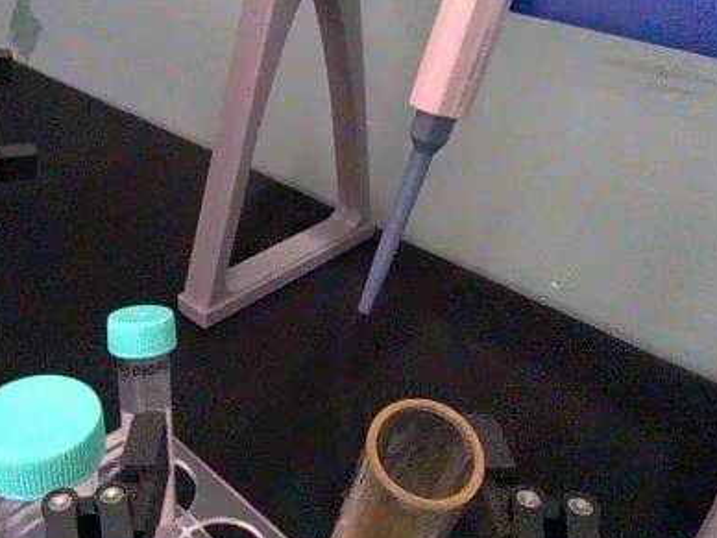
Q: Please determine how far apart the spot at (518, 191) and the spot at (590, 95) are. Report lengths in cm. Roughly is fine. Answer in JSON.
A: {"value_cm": 8}
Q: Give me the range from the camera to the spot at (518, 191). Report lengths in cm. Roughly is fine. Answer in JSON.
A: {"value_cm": 47}
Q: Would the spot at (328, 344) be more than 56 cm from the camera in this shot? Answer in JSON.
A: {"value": false}
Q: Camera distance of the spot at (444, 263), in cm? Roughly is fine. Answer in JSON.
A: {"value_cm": 51}
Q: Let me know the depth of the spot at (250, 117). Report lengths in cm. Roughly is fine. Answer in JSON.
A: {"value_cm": 38}
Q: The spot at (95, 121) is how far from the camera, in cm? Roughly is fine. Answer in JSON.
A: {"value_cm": 66}
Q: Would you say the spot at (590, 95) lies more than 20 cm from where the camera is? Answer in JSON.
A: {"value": true}
